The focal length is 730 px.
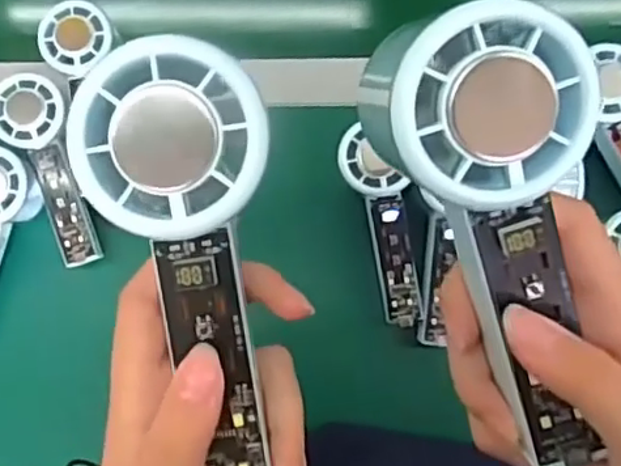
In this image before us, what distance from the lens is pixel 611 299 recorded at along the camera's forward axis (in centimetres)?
24.6

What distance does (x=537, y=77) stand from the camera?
0.681 feet

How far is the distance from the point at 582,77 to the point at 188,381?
14.2 centimetres

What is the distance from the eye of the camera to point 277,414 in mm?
252

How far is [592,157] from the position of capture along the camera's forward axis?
0.57 m

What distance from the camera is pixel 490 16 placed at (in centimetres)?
20.3

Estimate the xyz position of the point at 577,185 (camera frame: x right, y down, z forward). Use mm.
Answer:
(188, -35, 541)

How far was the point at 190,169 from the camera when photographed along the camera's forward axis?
0.20 m

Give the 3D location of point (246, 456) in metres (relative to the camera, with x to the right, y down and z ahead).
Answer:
(-0.021, 0.071, 0.233)

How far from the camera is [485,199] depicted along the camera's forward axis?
0.21m

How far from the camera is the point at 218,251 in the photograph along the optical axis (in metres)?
0.22

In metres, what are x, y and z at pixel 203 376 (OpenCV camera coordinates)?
(-0.033, 0.043, 0.217)

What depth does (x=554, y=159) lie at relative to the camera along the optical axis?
0.705 ft
